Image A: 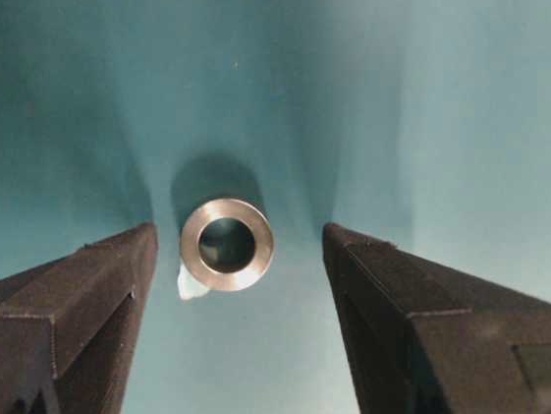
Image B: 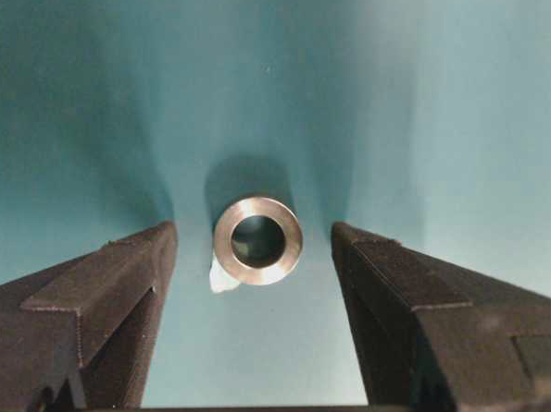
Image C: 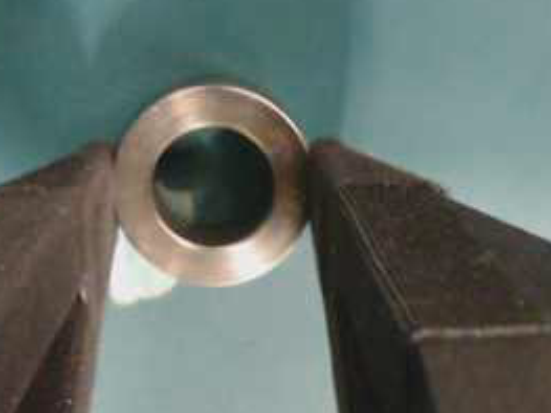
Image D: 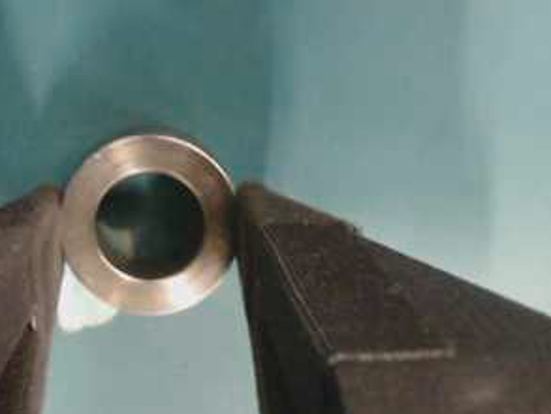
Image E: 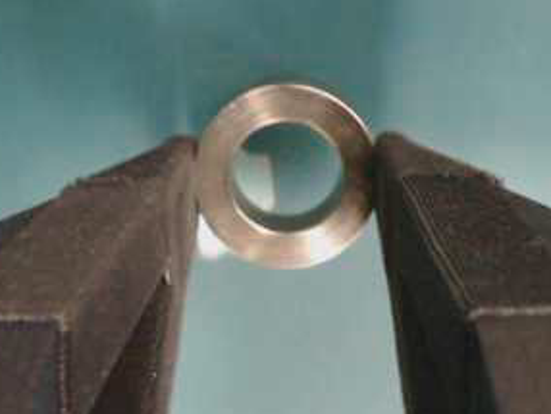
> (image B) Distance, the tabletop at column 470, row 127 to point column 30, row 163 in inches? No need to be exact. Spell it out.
five inches
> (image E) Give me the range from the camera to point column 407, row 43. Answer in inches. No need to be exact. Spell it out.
seven inches
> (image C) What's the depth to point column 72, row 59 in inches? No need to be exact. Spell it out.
six inches
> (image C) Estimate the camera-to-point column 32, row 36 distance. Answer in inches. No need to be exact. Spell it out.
six inches
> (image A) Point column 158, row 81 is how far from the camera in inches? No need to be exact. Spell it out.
six inches
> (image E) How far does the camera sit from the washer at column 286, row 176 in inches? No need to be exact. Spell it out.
seven inches
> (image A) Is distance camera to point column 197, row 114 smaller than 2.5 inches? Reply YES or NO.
NO
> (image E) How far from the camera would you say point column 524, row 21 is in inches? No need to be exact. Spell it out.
seven inches
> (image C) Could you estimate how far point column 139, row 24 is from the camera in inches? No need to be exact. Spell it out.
six inches
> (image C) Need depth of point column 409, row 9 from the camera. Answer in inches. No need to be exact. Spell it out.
six inches
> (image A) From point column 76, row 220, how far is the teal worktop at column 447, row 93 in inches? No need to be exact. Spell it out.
four inches
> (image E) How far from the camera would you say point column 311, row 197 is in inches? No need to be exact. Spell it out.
seven inches
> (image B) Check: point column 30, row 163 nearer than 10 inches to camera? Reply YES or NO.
YES
